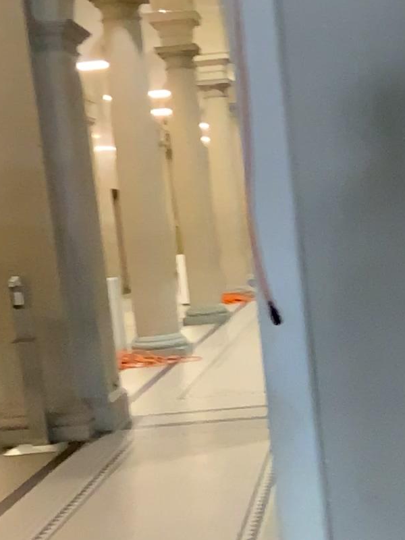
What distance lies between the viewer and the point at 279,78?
11.7 ft

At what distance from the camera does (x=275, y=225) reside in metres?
3.62

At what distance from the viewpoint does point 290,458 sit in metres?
3.70

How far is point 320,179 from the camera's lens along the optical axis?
3.50 metres

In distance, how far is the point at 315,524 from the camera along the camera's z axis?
12.0 feet
